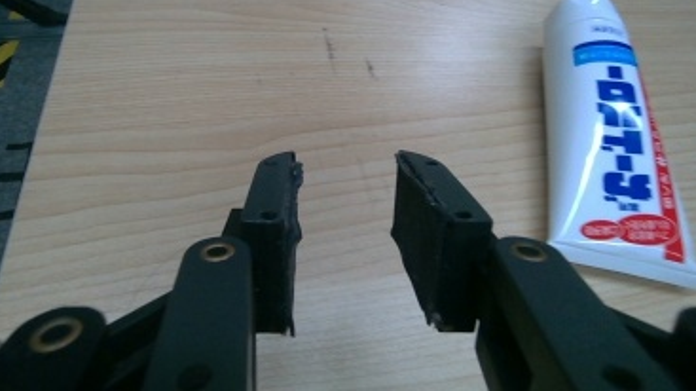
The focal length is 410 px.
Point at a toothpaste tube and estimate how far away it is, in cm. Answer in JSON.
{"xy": [617, 221], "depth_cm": 16.2}
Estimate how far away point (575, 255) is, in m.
0.16
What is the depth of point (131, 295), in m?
0.15
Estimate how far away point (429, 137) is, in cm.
20.4
